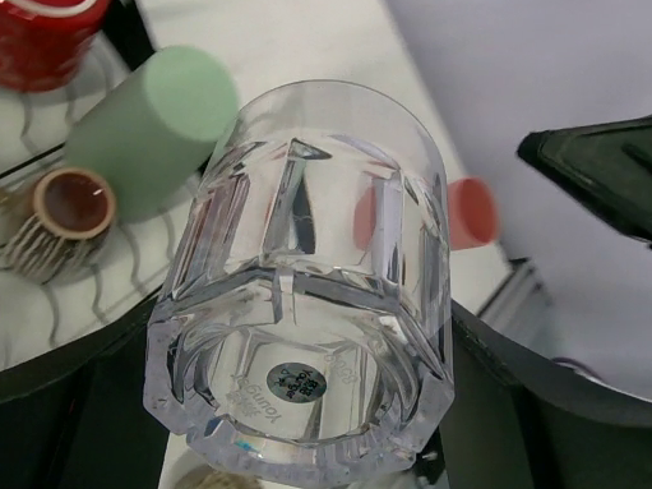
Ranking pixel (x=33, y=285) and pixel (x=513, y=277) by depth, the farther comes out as pixel (x=513, y=277).
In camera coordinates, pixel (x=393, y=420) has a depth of 10.1 centimeters.
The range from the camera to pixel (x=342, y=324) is 9.1 centimeters.
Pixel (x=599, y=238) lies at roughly 70.2 centimeters from the camera.
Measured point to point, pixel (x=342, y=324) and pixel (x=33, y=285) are 33.0 centimeters apart.
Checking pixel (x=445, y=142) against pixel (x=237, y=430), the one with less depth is pixel (x=237, y=430).
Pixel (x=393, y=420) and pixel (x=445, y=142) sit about 66.2 centimeters from each other.
